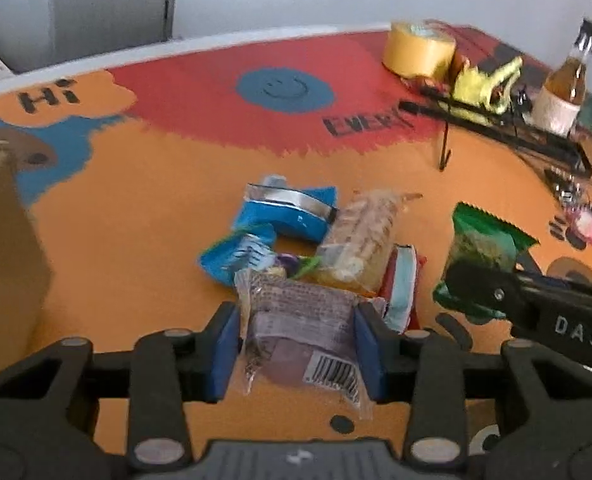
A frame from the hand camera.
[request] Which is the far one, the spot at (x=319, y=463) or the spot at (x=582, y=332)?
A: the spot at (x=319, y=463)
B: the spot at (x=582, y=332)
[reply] B
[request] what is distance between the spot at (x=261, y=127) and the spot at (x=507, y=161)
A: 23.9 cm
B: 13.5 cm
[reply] A
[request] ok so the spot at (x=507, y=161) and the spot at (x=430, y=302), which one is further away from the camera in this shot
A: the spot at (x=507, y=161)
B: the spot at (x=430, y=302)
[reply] A
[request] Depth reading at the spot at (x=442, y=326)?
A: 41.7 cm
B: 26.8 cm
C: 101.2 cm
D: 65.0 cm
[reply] B
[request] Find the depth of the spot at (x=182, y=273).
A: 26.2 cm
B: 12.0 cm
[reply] A
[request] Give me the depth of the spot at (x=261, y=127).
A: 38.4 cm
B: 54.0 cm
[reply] A
